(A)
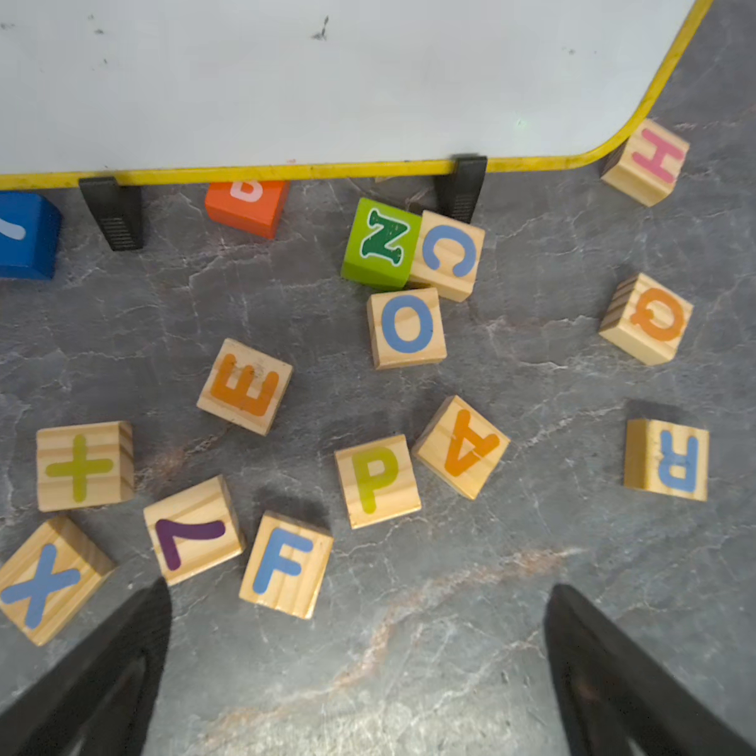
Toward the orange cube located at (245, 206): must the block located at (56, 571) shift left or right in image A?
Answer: right
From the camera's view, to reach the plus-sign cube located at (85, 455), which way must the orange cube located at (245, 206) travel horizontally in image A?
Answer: left
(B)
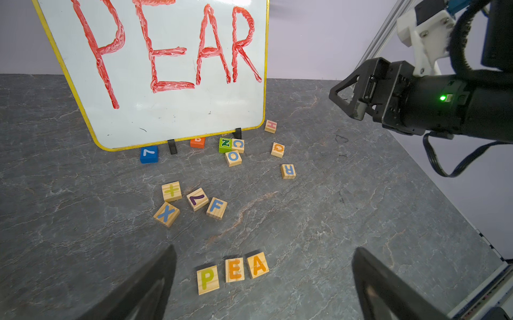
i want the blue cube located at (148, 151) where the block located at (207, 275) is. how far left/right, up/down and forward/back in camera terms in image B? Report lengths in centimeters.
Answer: right 14.7, down 18.0 and back 9.3
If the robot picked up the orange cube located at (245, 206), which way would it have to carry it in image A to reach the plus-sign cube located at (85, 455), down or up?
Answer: down
